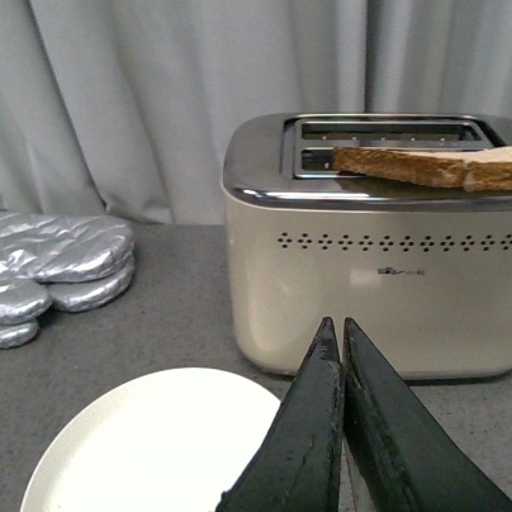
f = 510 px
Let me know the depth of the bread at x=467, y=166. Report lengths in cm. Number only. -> 24.8
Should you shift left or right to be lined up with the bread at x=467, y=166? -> right
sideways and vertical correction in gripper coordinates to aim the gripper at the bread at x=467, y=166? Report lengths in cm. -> right by 8.2; down by 3.3
